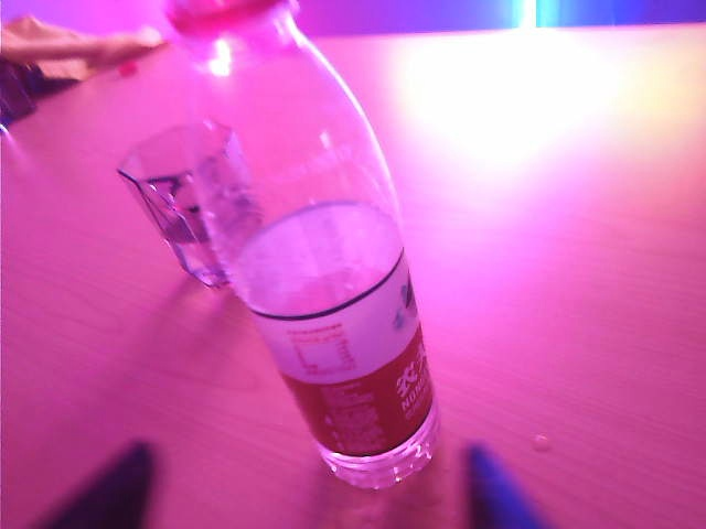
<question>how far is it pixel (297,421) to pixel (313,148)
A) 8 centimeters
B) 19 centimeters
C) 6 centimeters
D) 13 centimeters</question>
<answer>B</answer>
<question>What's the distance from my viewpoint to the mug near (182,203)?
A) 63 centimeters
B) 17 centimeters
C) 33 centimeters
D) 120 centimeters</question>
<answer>C</answer>
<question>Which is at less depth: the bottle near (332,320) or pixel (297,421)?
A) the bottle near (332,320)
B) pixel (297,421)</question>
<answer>A</answer>
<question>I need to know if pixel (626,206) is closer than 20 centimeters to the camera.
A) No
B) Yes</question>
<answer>A</answer>
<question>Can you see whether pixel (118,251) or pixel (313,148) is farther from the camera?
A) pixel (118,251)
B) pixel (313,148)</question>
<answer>A</answer>
